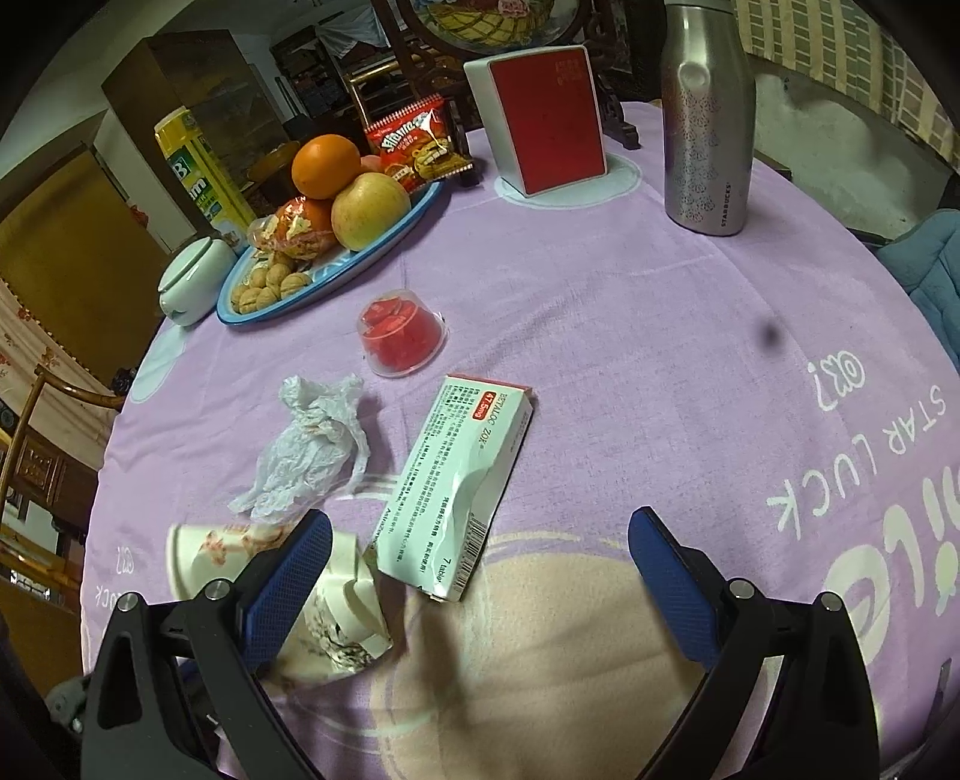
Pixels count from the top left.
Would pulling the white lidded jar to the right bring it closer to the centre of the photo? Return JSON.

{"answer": "yes"}

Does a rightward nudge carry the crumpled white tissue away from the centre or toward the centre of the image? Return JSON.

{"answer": "toward the centre"}

